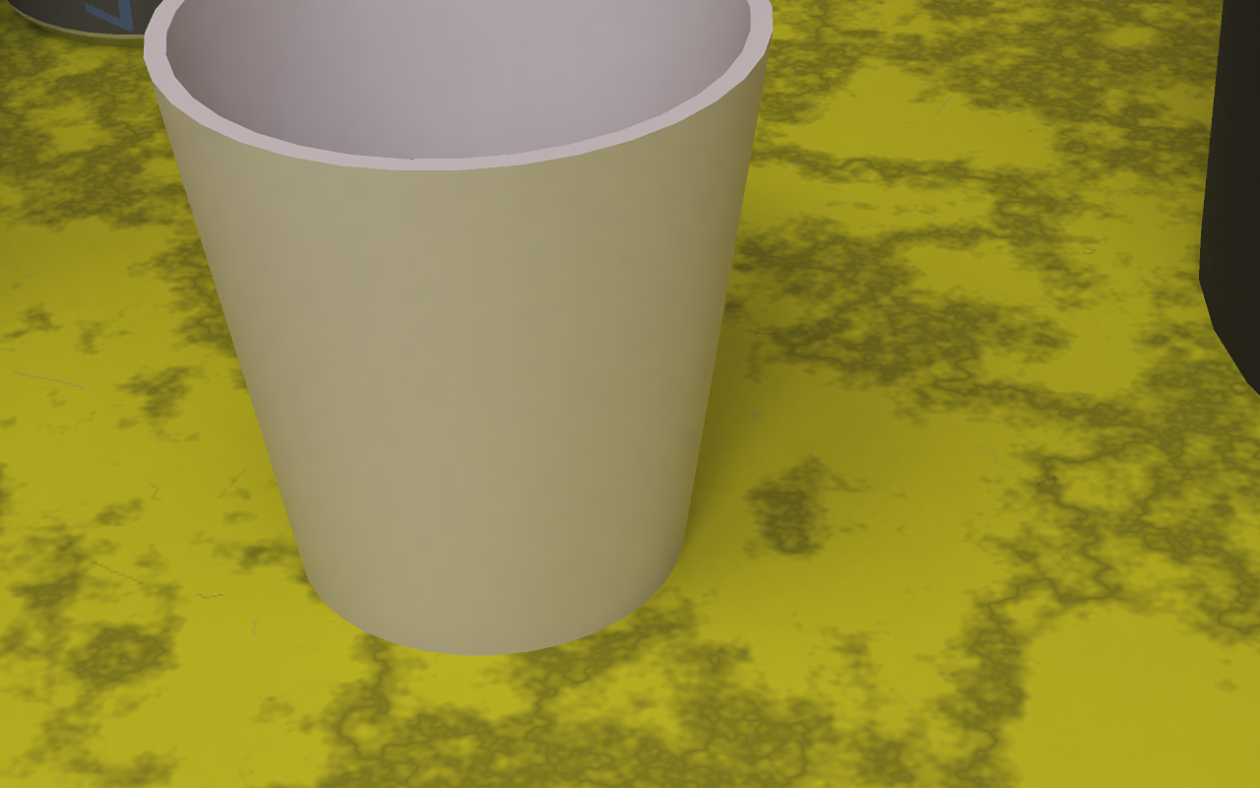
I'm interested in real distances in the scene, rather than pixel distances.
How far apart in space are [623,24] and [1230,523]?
4.80 inches

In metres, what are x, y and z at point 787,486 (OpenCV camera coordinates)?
(0.025, 0.015, 0.391)

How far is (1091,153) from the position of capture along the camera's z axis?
481 millimetres

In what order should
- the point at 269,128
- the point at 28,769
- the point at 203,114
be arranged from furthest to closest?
the point at 269,128 > the point at 28,769 > the point at 203,114

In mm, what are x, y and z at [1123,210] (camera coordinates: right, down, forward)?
(94, -35, 462)

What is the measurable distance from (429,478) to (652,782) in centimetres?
5.2

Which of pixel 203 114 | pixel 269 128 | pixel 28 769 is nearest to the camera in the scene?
pixel 203 114

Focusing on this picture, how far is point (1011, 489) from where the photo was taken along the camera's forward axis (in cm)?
38.9

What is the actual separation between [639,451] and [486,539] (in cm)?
2.5

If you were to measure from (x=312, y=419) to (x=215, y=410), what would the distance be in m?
0.082

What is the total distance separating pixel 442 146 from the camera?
38.2 cm

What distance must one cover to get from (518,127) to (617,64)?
21mm

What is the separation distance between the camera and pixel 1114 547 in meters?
0.376

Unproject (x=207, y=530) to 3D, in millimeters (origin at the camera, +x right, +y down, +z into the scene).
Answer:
(-67, 21, 384)

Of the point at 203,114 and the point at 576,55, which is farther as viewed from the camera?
the point at 576,55

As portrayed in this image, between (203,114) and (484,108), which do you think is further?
(484,108)

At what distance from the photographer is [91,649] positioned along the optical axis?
36.1cm

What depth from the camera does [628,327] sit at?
0.325 m

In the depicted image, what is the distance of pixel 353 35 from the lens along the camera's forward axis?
0.370 metres

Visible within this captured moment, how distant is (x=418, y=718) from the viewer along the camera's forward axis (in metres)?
0.346

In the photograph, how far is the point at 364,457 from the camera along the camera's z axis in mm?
335

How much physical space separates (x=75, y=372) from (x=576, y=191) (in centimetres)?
15.0
